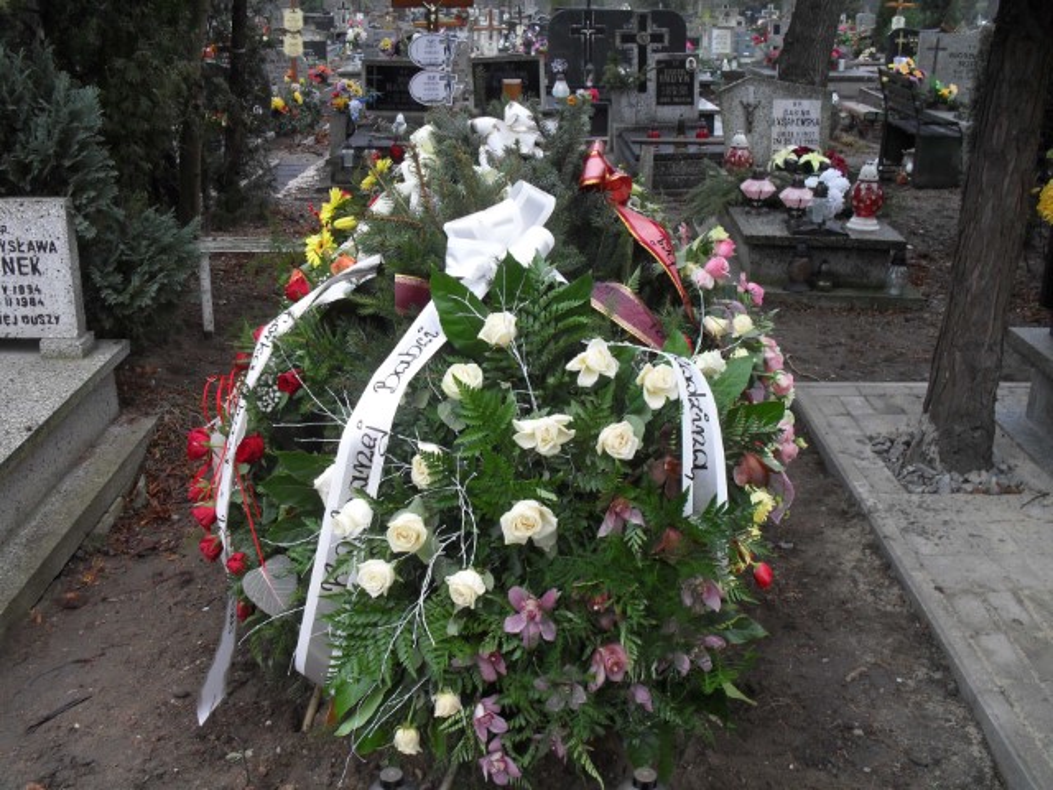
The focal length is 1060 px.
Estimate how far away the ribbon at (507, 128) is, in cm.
288.0
